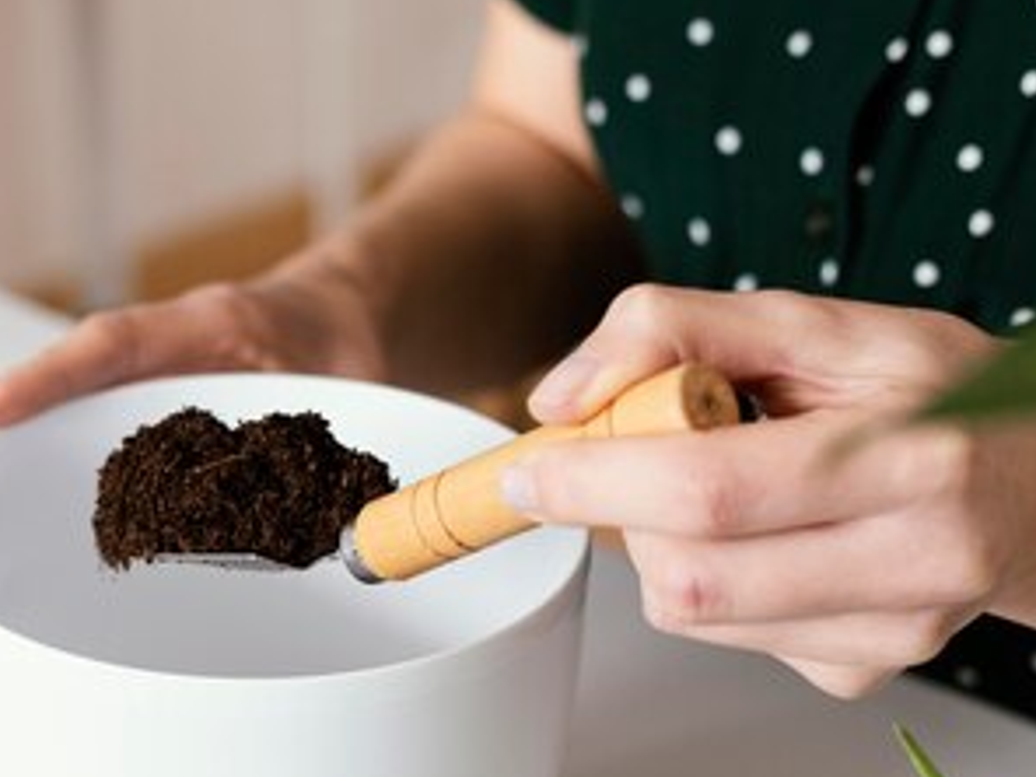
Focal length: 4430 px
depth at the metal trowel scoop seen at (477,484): 1.039 m
